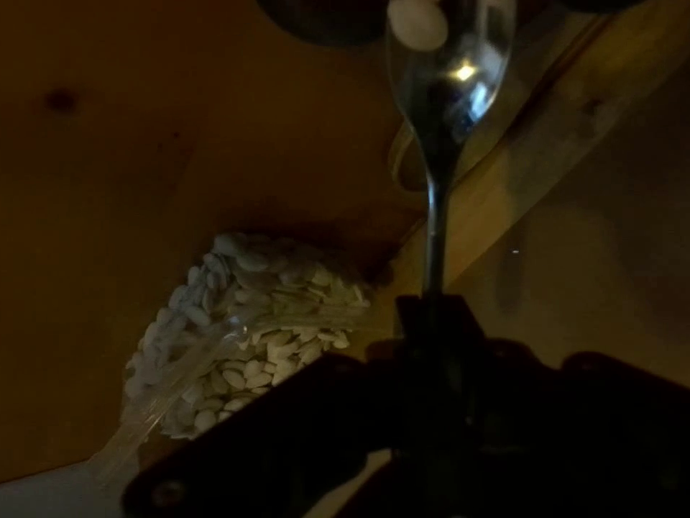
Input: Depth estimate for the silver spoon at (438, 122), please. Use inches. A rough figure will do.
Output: Somewhere near 6 in.
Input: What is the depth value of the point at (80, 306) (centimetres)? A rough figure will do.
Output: 27 cm, roughly.
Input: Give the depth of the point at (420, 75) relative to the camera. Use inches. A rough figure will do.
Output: Around 6 in.
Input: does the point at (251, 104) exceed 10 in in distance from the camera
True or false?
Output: False.
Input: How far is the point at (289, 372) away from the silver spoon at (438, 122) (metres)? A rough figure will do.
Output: Roughly 0.23 m in a straight line.
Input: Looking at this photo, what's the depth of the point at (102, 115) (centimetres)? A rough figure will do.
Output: The point at (102, 115) sits about 19 cm away.
